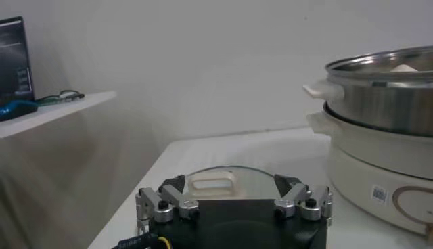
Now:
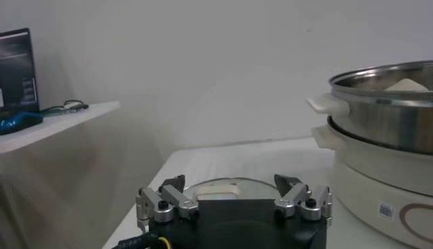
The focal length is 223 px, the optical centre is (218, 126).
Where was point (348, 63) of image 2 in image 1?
[346, 51]
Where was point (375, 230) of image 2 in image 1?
[369, 214]
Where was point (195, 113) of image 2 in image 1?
[192, 103]
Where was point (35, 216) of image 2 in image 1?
[34, 207]
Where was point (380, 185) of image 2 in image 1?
[374, 169]
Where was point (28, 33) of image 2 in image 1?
[21, 22]
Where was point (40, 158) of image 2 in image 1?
[38, 149]
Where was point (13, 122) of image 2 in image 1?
[6, 110]
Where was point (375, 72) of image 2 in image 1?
[371, 58]
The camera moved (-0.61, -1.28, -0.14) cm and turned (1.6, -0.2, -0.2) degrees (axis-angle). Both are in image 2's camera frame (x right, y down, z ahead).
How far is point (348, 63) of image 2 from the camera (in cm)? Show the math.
Match in image 1: (346, 51)
Lens distortion: small
With the camera's turn undone = (346, 51) rotated by (-1.6, 0.2, 0.2) degrees = (346, 58)
Disparity in y = 58 - 63 = -5 px, too small to triangulate
Depth ≈ 63.8 cm
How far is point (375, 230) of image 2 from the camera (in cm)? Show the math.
Match in image 1: (369, 214)
Lens distortion: small
With the camera's turn undone = (369, 214) rotated by (-1.6, 0.2, 0.2) degrees = (372, 222)
Disparity in y = 222 - 230 = -8 px, too small to triangulate
Depth ≈ 33.1 cm
